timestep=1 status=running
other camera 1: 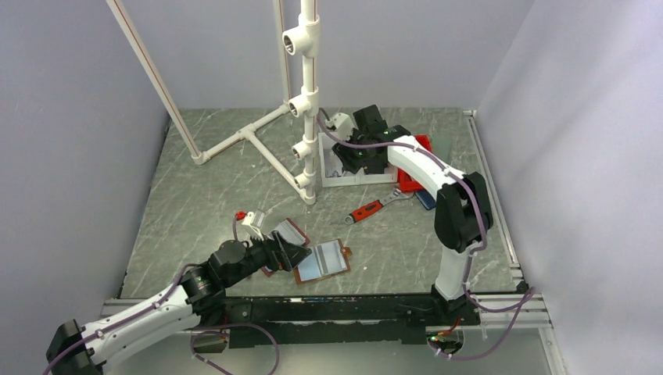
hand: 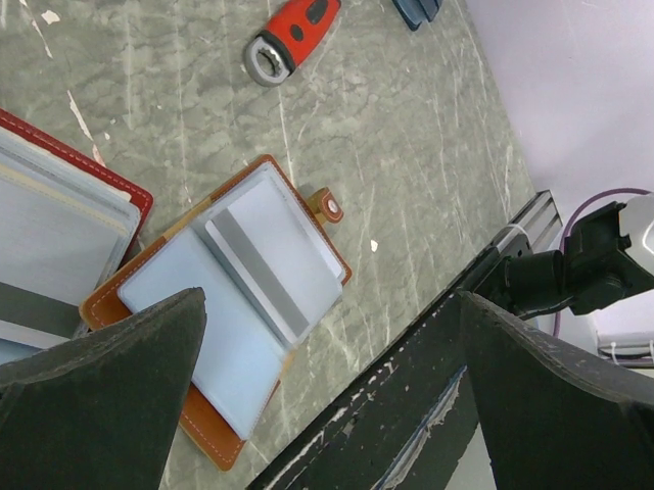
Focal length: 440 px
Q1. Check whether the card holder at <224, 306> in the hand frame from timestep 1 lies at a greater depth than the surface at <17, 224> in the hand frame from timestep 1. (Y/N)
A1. Y

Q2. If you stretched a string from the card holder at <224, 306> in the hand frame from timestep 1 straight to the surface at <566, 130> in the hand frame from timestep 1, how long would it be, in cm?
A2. 64.1 centimetres

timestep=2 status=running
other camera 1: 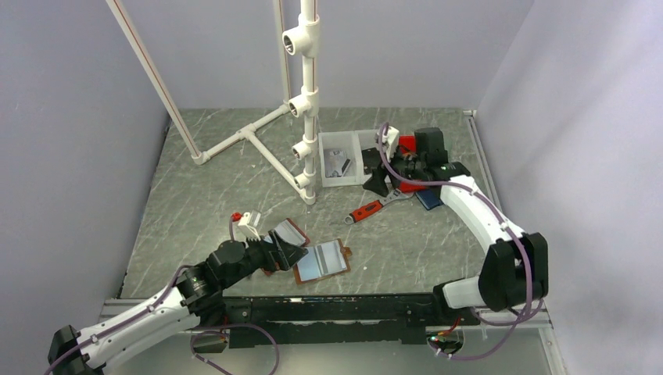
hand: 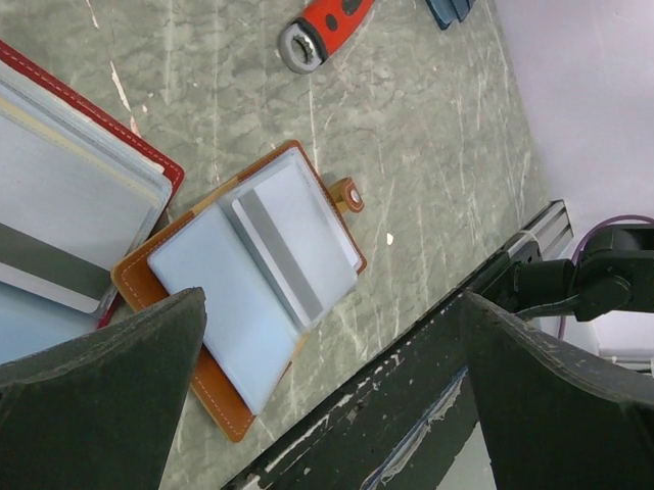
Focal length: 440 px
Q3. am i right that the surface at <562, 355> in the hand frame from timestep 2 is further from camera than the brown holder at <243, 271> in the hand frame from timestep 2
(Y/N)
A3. N

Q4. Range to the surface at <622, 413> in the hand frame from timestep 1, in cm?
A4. 5.9 centimetres

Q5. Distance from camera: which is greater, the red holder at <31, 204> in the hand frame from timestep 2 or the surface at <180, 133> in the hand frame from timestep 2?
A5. the surface at <180, 133> in the hand frame from timestep 2

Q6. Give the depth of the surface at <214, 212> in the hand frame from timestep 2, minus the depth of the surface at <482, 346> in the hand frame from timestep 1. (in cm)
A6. 11.2 centimetres

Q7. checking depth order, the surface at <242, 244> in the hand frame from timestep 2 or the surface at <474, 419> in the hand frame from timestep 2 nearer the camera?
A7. the surface at <242, 244> in the hand frame from timestep 2

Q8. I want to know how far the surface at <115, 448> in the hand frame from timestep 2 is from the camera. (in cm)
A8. 9.6 centimetres

